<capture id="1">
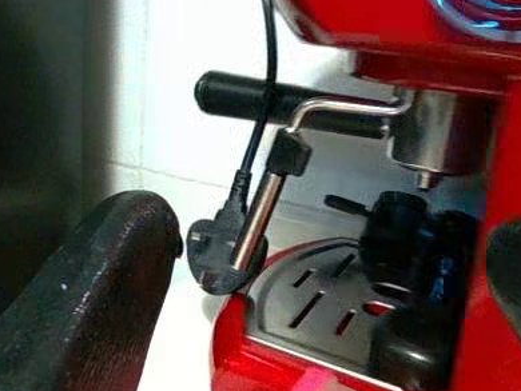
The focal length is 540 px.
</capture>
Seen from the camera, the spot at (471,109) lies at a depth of 0.266 m.
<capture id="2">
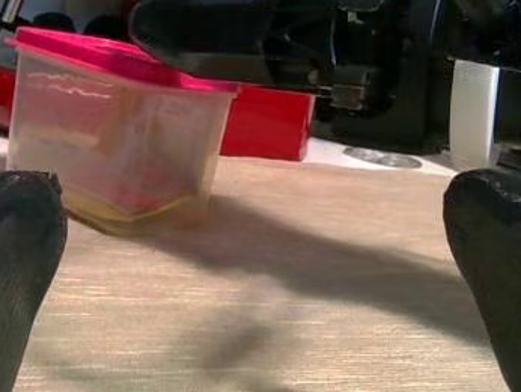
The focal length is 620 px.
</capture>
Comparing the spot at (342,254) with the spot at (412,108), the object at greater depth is the spot at (342,254).
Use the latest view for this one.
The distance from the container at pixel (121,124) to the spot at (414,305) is 0.125 m.
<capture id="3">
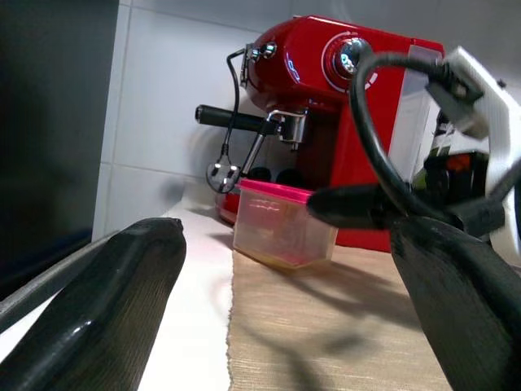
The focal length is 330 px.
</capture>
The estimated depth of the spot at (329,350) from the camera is 0.161 m.
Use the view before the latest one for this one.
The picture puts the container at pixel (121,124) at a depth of 0.233 m.
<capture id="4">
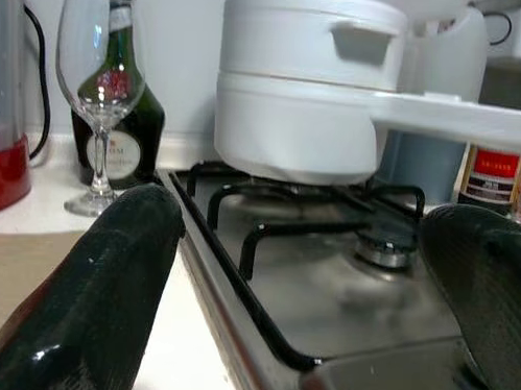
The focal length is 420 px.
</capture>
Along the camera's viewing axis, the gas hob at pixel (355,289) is 0.287 m out.
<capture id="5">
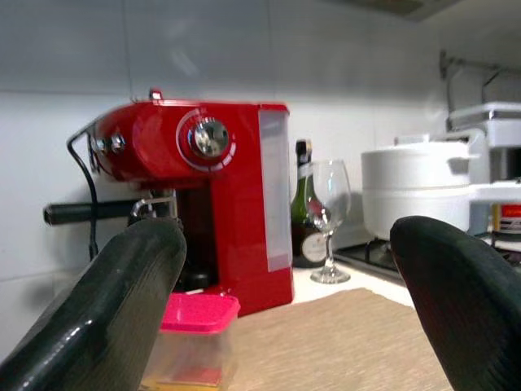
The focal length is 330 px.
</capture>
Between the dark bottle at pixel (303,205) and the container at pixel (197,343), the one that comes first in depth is the container.
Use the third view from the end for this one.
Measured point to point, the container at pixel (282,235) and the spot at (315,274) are 0.047 m apart.
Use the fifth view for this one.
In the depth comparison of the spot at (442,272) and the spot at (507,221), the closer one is the spot at (442,272).
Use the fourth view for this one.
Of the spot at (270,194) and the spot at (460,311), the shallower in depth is the spot at (460,311).
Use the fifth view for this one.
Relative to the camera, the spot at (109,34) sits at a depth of 0.578 m.
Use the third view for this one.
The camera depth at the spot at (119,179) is 0.632 m.
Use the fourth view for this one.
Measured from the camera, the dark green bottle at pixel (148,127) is 0.479 m away.
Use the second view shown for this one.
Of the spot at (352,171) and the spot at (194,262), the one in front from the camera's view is the spot at (194,262).
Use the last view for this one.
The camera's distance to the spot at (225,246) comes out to 0.432 m.
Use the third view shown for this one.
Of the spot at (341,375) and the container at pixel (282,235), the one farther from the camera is the container at pixel (282,235).
